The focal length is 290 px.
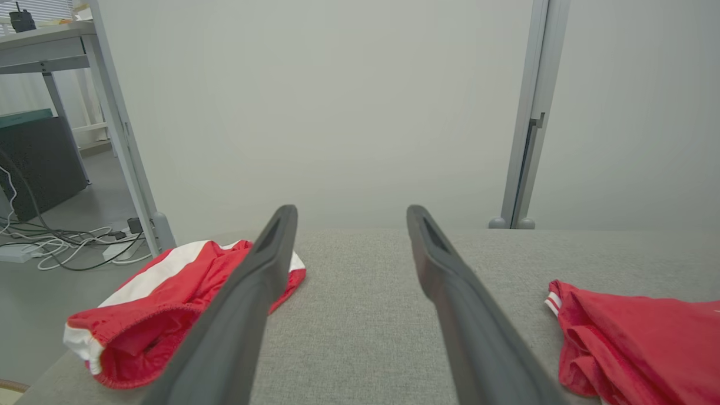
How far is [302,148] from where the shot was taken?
28.68 inches

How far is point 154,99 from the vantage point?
0.723 meters

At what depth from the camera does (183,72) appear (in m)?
0.683

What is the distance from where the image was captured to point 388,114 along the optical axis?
666 mm

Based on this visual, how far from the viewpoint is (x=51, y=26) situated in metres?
0.696

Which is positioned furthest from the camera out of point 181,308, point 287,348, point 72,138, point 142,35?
point 72,138

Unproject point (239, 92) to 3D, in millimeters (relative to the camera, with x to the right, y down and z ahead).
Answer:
(-293, -268, 689)

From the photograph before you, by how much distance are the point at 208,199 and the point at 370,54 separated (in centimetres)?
60.0

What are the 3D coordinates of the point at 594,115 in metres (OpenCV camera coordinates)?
(0.521, -0.194, 0.612)

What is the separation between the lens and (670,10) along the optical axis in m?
0.511

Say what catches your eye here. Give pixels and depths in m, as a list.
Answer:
- jersey [650,343]: 0.201 m
- shorts [156,308]: 0.237 m

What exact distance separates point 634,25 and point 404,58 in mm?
464

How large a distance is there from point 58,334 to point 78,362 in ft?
2.773

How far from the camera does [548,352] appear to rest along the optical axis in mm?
241

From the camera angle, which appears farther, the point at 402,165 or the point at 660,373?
the point at 402,165

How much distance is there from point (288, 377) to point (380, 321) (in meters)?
0.096

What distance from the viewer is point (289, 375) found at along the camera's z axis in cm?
24.2

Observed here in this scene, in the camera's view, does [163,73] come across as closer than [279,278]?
No
